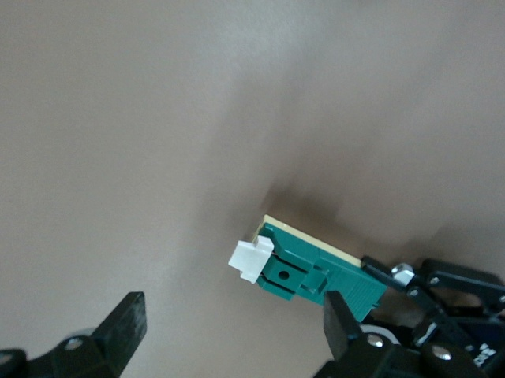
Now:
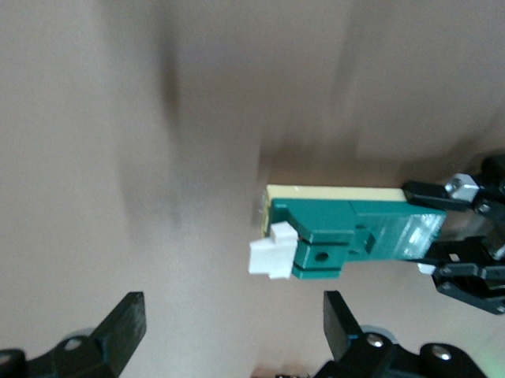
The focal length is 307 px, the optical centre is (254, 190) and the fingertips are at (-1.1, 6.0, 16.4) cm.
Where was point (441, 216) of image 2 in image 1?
[382, 289]
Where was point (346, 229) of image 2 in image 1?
[308, 260]
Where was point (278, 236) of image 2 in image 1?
[260, 243]
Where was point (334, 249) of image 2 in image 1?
[295, 272]
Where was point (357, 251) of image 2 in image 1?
[311, 291]
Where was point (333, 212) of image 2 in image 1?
[304, 248]
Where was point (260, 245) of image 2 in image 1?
[245, 244]
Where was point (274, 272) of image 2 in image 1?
[245, 273]
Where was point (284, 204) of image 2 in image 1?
[272, 228]
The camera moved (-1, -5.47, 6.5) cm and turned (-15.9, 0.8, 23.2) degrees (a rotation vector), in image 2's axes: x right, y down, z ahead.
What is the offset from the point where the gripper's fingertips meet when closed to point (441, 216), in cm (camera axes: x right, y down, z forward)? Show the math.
Same point in image 1: (382, 289)
Lens distortion: small
Corrected for the turn = (382, 289) rotated by (15.9, -0.8, -23.2) degrees = (385, 148)
Parallax in y = 148 - 216 = -68 px
Pixels from centre = 148 - 190 = -42 px
Depth = (focal length * move down - pixels from centre * move ahead) / parallax = (307 * (-5.47) - (-42) * 6.5) / (-68) = (-1679.29 - (-273)) / (-68) = -1406.29 / (-68) = 20.7 cm
Right of the camera ~ 12.8 cm
Down from the camera ~ 1.8 cm
From the fingertips = (right, down, depth) - fingertips = (12.8, 1.8, 20.7) - (-1.1, 6.0, 16.4) = (13.9, -4.2, 4.3) cm
Would closing now pinch that exact spot? no
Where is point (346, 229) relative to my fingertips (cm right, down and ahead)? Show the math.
Same point in image 1: (308, 260)
Lens distortion: small
Corrected for the turn = (308, 260) rotated by (15.9, -0.8, -23.2) degrees = (309, 150)
Parallax in y = 150 - 229 = -79 px
Pixels from centre = 150 - 190 = -40 px
Depth = (focal length * move down - pixels from centre * move ahead) / parallax = (307 * (-5.47) - (-40) * 6.5) / (-79) = (-1679.29 - (-260)) / (-79) = -1419.29 / (-79) = 18.0 cm
Right of the camera = (x - centre x) * depth / focal length = (346 - 254) * 18.0 / 307 = 5.4 cm
Down from the camera = (y - centre y) * depth / focal length = (229 - 190) * 18.0 / 307 = 2.3 cm
From the fingertips = (right, down, depth) - fingertips = (5.4, 2.3, 18.0) - (-1.1, 6.0, 16.4) = (6.5, -3.7, 1.6) cm
Would closing now pinch that exact spot? no
